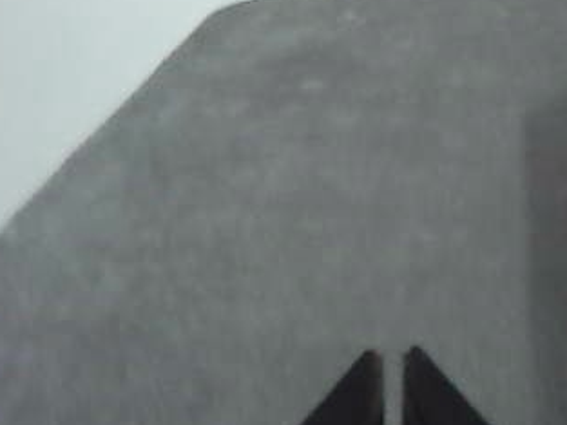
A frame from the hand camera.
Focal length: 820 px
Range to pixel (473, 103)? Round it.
Approximately 49 centimetres.

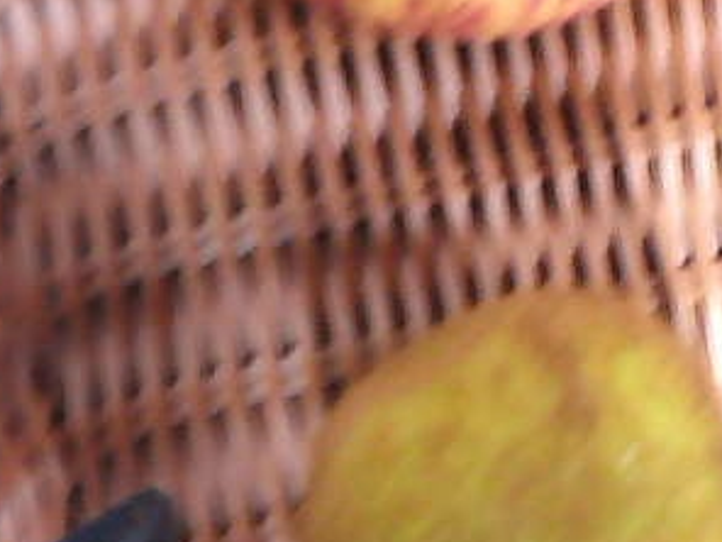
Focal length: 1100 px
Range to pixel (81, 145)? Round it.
Approximately 16 centimetres.

